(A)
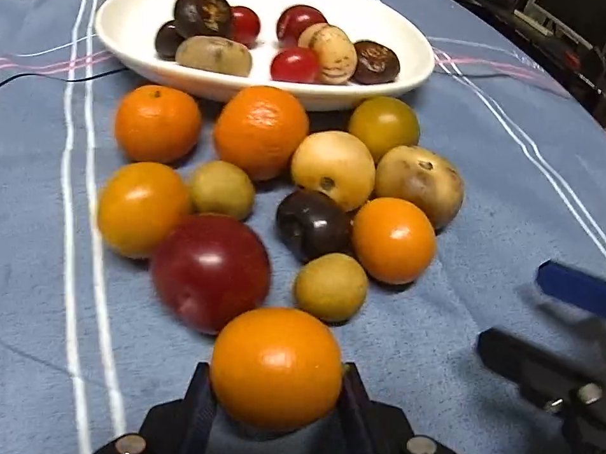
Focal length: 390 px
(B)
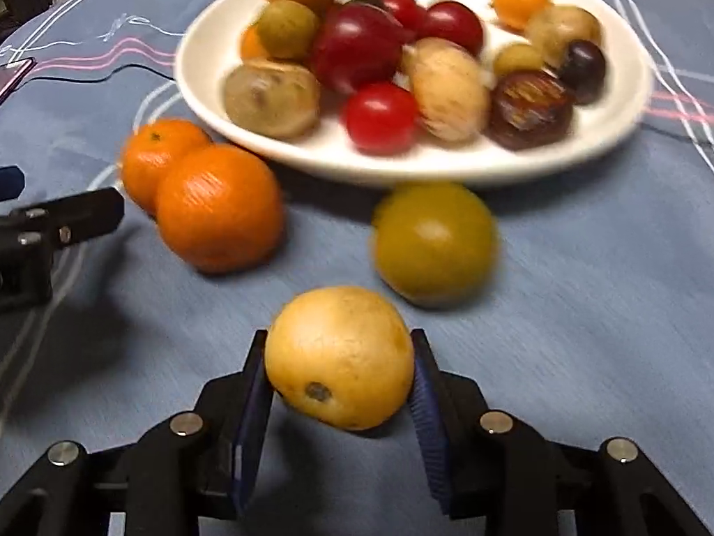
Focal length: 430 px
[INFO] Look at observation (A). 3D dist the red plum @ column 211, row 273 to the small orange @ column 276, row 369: 4 cm
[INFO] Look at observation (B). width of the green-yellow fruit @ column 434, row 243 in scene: 4 cm
